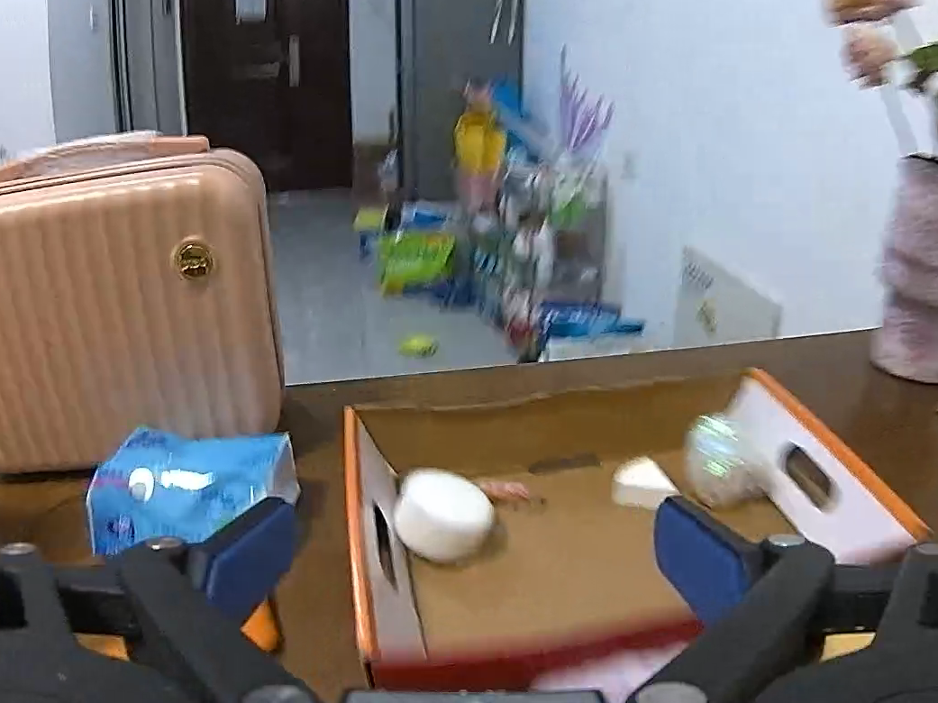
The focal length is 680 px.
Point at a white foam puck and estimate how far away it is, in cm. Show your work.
Pixel: (442, 515)
Edge pixels: (396, 505), (490, 530)
Apparent span = sqrt((490 - 396)^2 + (530 - 505)^2) = 97 px
Actual span: about 6.2 cm
Depth = focal length * actual span / apparent span = 680 * 6.2 / 97 = 43.5 cm
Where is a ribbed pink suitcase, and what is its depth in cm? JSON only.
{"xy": [86, 304], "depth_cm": 42.6}
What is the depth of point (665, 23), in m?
1.568
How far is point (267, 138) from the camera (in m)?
4.323
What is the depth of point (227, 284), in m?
0.450
